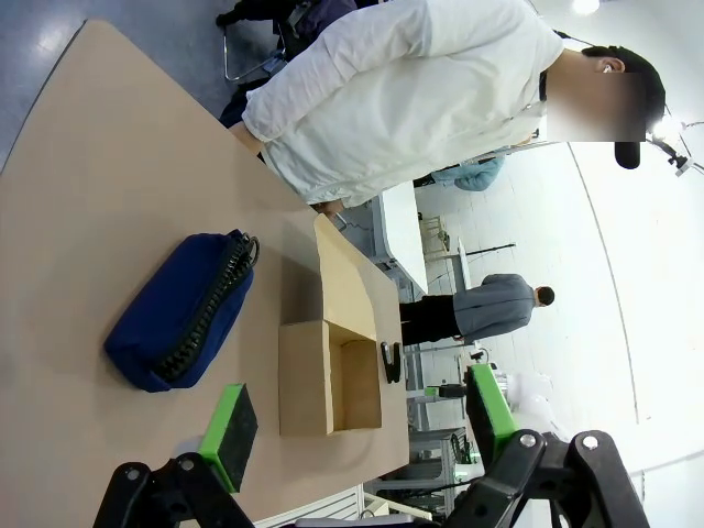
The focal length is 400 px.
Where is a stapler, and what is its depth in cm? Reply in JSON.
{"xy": [389, 361], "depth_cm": 111.2}
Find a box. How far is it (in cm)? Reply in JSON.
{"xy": [303, 380], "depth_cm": 60.4}
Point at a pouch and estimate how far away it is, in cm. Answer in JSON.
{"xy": [180, 314], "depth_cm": 35.7}
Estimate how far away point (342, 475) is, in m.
0.741
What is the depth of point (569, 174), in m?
4.384
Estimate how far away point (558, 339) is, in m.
3.932
